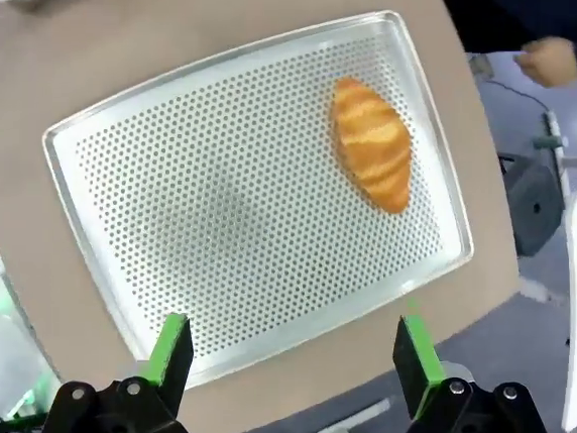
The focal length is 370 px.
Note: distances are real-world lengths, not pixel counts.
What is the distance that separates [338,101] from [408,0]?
0.579ft

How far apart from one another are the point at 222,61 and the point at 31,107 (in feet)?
0.694

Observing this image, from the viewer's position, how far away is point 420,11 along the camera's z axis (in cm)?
37.3

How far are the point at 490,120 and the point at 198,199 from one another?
151.1 cm

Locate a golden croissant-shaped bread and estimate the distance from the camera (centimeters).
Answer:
(373,156), 33.5 centimeters

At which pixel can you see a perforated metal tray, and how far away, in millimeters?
[223, 210], 358 millimeters

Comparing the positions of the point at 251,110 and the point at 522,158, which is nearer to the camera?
the point at 251,110

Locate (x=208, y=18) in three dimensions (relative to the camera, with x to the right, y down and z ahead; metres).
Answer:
(-0.083, -0.204, 0.333)

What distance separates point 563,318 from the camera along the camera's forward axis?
164.9 cm

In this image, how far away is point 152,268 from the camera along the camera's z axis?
0.350 metres

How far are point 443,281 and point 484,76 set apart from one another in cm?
138.4

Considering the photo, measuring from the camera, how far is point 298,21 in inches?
13.80

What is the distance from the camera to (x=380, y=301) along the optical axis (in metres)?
0.393

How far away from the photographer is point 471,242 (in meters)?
0.404

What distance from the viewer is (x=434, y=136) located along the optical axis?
39.1 cm

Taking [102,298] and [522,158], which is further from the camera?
[522,158]

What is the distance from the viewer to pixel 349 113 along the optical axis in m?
0.336

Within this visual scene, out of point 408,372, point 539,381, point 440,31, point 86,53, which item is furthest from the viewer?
point 539,381

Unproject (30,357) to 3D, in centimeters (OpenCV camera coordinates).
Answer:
(-39.8, 21.7, 43.4)
